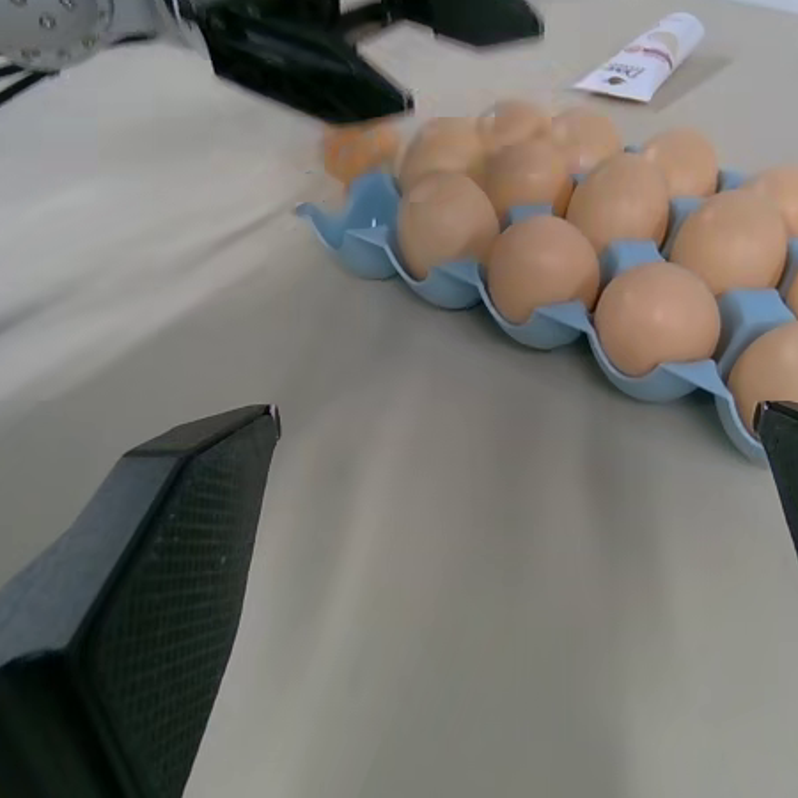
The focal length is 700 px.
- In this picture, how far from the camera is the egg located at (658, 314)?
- That's 22.7 cm.
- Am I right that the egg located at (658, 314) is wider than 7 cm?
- no
